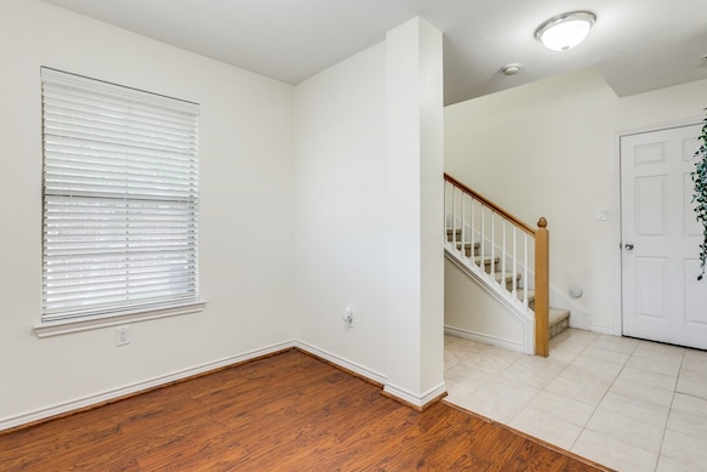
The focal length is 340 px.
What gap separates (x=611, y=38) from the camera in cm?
228

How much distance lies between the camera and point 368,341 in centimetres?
259

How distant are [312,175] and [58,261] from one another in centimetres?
181

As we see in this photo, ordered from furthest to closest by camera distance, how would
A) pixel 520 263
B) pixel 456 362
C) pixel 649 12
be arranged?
pixel 520 263 > pixel 456 362 > pixel 649 12

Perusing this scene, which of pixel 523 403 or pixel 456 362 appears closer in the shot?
pixel 523 403

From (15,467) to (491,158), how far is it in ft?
15.5

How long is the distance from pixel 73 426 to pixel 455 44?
335cm

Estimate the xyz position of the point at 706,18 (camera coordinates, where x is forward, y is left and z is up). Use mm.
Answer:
(2019, -2115, 1300)

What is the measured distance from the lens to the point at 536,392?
2294 mm

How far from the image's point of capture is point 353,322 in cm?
271

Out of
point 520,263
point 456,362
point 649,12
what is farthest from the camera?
point 520,263

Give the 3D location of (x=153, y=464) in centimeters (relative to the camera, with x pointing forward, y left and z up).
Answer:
(166, 96, -109)

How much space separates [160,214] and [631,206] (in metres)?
4.22

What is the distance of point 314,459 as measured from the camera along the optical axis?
1685 millimetres

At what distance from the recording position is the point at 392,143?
2.26 m

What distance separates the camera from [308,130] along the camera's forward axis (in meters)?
3.04

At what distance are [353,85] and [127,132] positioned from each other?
161 cm

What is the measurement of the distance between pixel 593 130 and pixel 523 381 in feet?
9.04

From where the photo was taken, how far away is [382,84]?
242 centimetres

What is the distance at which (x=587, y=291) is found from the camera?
364 centimetres

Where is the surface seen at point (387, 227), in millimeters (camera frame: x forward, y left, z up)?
(2390, -239, 59)

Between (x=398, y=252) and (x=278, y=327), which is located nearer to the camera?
(x=398, y=252)

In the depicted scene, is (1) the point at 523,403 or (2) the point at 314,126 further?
(2) the point at 314,126
